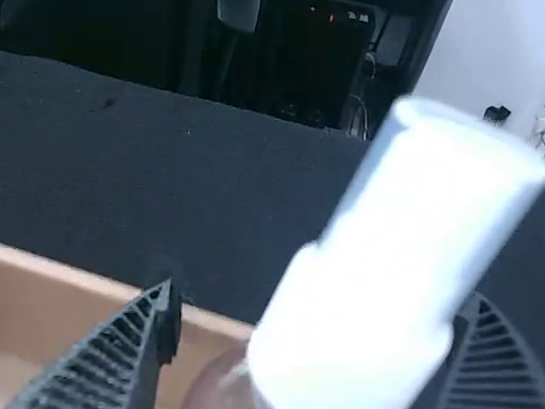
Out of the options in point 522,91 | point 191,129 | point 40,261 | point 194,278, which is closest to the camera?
point 40,261

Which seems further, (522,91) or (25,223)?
(522,91)

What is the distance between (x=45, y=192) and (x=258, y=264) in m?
0.108

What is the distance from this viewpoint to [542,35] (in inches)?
45.37

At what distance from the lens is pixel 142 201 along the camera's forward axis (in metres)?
0.248

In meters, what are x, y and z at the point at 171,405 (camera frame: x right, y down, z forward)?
(-0.035, 0.069, 0.176)

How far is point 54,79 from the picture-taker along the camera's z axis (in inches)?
12.03

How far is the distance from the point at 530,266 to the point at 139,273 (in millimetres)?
183

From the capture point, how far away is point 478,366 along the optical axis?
9.5 cm

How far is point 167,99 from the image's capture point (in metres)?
0.312

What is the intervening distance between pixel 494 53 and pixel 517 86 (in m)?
0.097

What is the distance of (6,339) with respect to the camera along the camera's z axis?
0.584ft

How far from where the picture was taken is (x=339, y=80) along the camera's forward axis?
1.123 metres

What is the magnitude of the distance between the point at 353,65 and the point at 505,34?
37.8 cm

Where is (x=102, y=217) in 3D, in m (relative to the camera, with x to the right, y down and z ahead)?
(-0.080, 0.006, 0.237)

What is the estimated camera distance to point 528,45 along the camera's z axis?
3.877ft

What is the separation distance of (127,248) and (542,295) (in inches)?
7.41

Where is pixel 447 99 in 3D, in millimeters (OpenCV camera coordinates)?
(422, -254, 1305)

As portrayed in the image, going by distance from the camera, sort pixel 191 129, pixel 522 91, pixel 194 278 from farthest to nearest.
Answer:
1. pixel 522 91
2. pixel 191 129
3. pixel 194 278

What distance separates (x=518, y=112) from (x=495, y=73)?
108 mm

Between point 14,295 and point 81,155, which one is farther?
point 81,155

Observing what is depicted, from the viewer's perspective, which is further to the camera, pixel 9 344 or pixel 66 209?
pixel 66 209

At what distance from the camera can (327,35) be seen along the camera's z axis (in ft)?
3.460
